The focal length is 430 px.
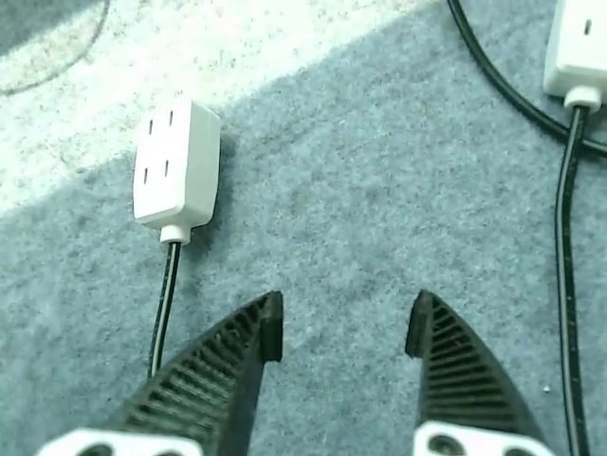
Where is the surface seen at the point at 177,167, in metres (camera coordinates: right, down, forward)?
(-0.050, -0.023, 0.159)

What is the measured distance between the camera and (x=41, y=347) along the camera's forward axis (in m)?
0.17

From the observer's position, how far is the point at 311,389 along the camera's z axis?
151mm

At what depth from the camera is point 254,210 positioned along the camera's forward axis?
177mm

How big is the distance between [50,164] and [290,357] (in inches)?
5.70

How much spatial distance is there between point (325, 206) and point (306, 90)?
0.06 meters

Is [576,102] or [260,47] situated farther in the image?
[260,47]

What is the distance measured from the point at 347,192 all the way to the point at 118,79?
130 millimetres

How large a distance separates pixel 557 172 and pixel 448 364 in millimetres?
104

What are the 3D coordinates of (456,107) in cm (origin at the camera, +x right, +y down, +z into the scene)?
(5.9, -5.0, 17.7)

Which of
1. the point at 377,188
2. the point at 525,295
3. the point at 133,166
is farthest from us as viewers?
the point at 133,166

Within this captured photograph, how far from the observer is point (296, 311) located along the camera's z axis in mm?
161

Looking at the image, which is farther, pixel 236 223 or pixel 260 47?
pixel 260 47

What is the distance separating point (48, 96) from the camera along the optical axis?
215 millimetres

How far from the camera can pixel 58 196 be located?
19.4 cm

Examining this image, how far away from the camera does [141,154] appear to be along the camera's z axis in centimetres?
17.0

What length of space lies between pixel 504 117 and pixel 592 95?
0.099 feet

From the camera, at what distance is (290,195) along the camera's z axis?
0.18 metres

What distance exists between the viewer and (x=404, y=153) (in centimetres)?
17.4

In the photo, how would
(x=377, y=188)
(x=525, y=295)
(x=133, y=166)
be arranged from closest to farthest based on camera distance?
1. (x=525, y=295)
2. (x=377, y=188)
3. (x=133, y=166)

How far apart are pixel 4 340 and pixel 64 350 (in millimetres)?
29

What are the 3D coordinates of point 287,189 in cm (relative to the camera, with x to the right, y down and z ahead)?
(-1.1, -1.6, 17.7)

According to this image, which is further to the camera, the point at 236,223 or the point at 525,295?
the point at 236,223
